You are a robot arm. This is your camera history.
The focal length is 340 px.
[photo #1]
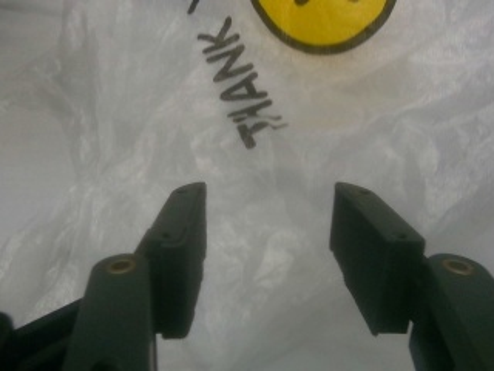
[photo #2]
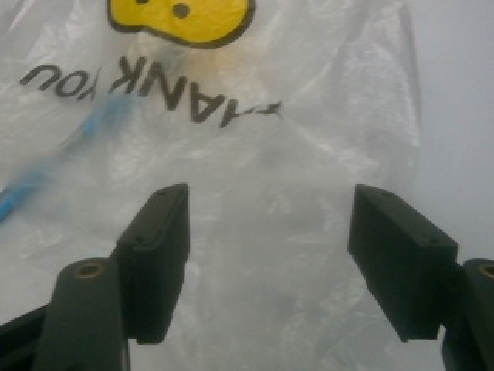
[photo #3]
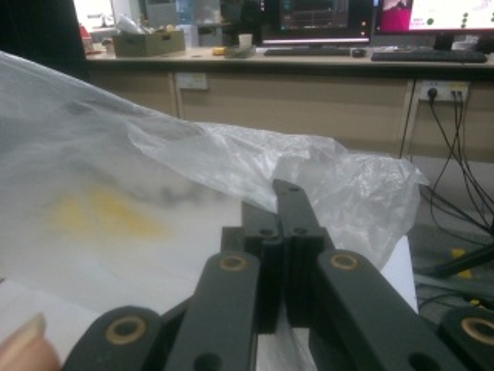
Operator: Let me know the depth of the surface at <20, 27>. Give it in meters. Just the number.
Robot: 1.255
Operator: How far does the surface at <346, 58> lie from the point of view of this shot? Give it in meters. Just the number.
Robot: 1.613
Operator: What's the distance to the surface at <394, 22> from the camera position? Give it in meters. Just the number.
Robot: 1.658
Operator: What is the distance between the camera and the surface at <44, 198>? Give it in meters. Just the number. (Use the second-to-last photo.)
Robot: 0.198
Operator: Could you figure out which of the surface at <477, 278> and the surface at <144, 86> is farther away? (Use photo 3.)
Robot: surface at <144, 86>
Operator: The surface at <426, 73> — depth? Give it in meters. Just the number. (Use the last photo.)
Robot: 1.244
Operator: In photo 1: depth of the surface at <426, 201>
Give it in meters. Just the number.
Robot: 0.179
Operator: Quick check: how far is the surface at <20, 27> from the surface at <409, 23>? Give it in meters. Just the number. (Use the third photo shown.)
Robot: 1.698
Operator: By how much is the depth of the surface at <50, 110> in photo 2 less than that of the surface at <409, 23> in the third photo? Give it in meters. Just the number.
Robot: 1.384
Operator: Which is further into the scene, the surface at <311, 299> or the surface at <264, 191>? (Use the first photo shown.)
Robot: surface at <264, 191>
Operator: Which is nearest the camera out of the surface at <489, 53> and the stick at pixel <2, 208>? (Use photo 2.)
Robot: stick at pixel <2, 208>
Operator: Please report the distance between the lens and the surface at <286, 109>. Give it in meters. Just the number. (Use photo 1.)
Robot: 0.212
